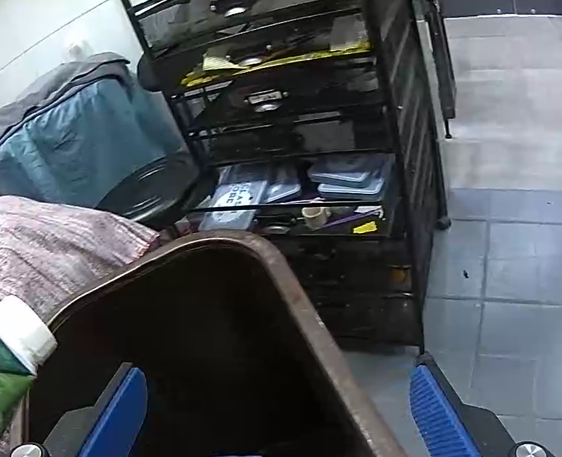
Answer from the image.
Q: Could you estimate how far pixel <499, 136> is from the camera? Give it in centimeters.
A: About 161.1 cm.
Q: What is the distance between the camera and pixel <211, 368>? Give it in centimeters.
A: About 35.9 cm.
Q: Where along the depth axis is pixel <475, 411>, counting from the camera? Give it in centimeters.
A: About 8.6 cm.
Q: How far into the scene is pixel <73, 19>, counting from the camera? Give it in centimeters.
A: About 117.9 cm.
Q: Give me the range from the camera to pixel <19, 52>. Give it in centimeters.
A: About 136.2 cm.
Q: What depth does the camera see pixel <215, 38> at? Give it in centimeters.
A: About 54.7 cm.
